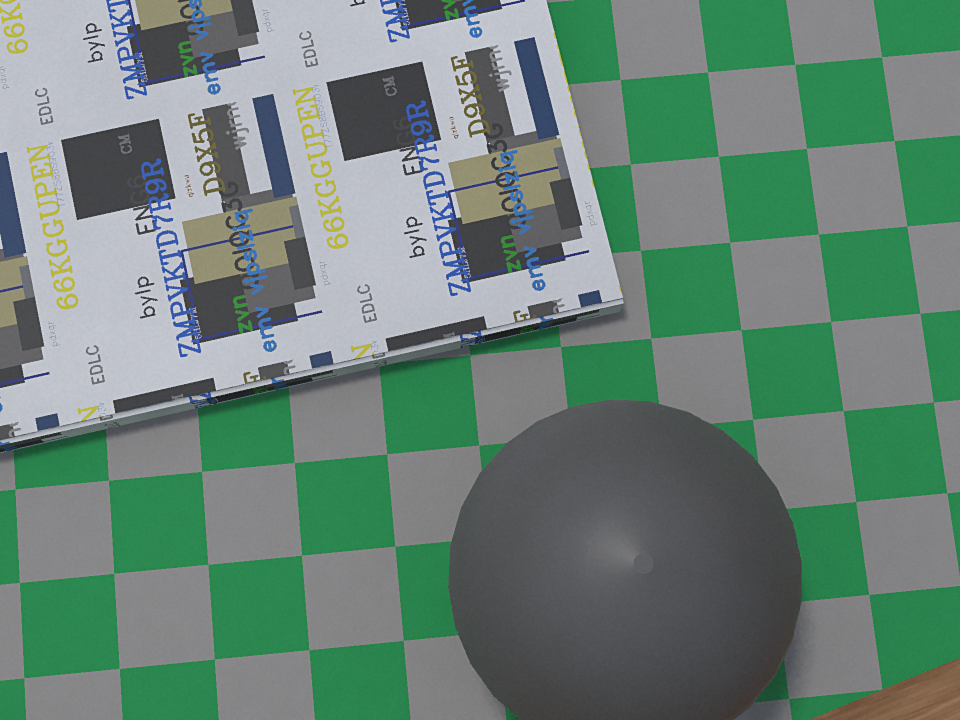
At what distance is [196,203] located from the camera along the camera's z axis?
35.6cm

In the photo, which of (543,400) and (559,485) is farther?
(543,400)

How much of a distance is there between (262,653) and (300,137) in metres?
0.11

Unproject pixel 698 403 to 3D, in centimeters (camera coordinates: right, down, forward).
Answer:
(4.7, 0.9, 35.9)

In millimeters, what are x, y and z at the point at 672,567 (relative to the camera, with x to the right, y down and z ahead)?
(33, 35, 286)

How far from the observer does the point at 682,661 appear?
288 mm

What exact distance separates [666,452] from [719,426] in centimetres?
6.4

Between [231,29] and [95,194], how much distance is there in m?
0.05

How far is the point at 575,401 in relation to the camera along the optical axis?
1.177 feet

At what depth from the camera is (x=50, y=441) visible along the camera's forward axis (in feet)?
1.16

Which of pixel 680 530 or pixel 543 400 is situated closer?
pixel 680 530

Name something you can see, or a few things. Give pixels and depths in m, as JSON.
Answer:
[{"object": "ball", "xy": [625, 569], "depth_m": 0.286}]

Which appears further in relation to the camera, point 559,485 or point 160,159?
point 160,159

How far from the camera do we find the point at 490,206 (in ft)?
1.17

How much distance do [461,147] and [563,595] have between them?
11.3 centimetres

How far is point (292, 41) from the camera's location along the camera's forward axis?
363mm

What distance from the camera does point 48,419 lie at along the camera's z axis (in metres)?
0.35

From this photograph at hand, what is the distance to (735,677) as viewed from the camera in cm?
29.5
